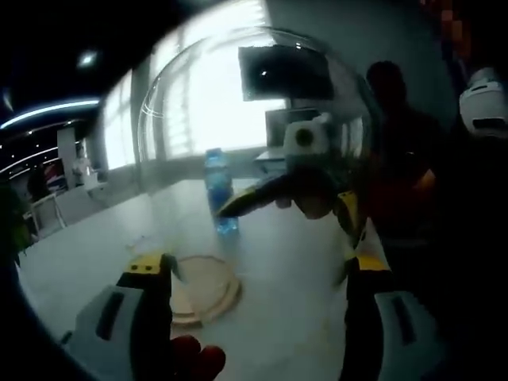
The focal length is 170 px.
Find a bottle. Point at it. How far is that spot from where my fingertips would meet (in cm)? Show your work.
Where the fingertips would meet: at (255, 249), depth: about 12.4 cm
Bottle: at (217, 176), depth: about 37.5 cm
Ahead = object depth - fingertip depth = 37.5 - 12.4 = 25.1 cm
Right of the fingertips: about -8.9 cm
Down from the fingertips: about -6.9 cm
Straight-line distance = sqrt(ahead^2 + right^2 + down^2) = sqrt(25.1^2 + (-8.9)^2 + (-6.9)^2) = 27.5 cm
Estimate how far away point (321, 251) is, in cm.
29.8
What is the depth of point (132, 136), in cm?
209.1
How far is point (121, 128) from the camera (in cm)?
216.8
